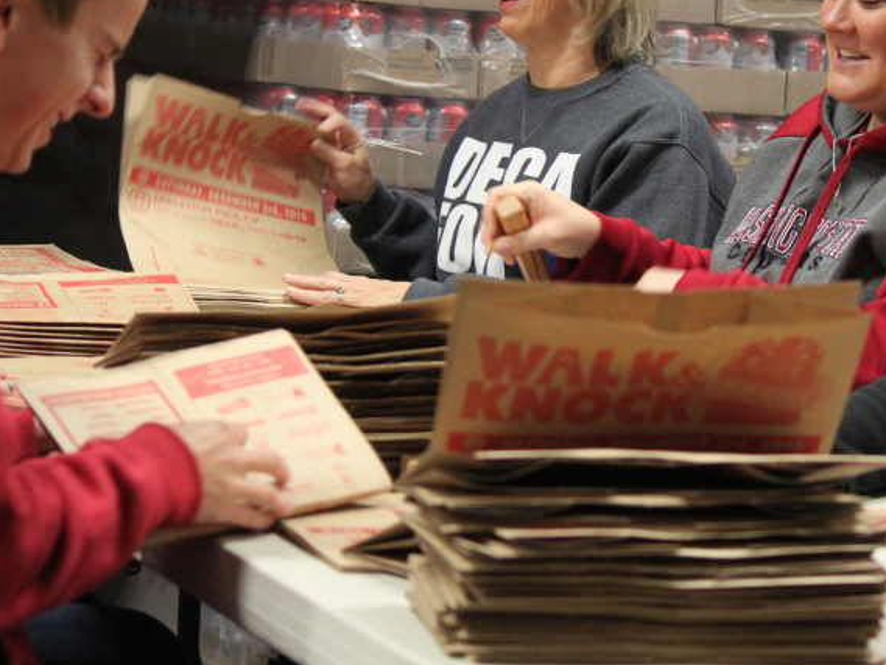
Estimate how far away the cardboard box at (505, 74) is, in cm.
364.1
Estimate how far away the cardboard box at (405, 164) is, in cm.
359.0
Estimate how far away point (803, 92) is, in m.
3.738
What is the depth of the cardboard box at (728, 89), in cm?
369.1
